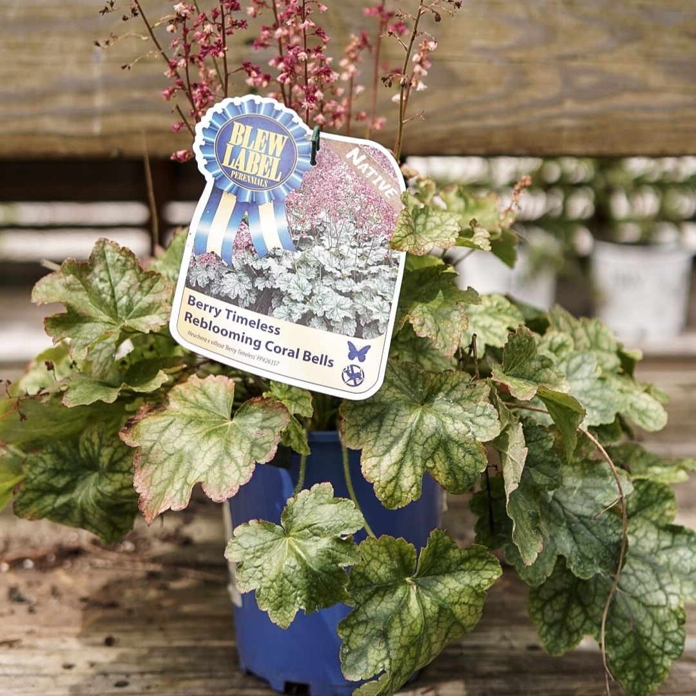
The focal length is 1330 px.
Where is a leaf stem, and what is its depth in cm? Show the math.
Position in the image: (352, 489)
Opposite edges: (341, 443), (372, 538)
Apparent span = √((372 - 341)² + (538 - 443)²) = 100 px
True span ≈ 4.5 cm
Distance = focal length × true span / apparent span = 1330 × 4.5 / 100 = 59.9 cm
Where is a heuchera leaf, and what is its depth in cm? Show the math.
Position in the image: (200, 443)
Opposite edges: (135, 475), (281, 405)
Apparent span = √((281 - 135)² + (475 - 405)²) = 162 px
True span ≈ 7.0 cm
Distance = focal length × true span / apparent span = 1330 × 7.0 / 162 = 57.5 cm
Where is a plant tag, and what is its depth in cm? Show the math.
Position in the image: (290, 252)
Opposite edges: (260, 97), (316, 390)
Apparent span = √((316 - 260)² + (390 - 97)²) = 298 px
True span ≈ 13.3 cm
Distance = focal length × true span / apparent span = 1330 × 13.3 / 298 = 59.4 cm
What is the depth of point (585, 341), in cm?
69.7
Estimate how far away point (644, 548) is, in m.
0.630
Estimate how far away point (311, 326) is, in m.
0.588
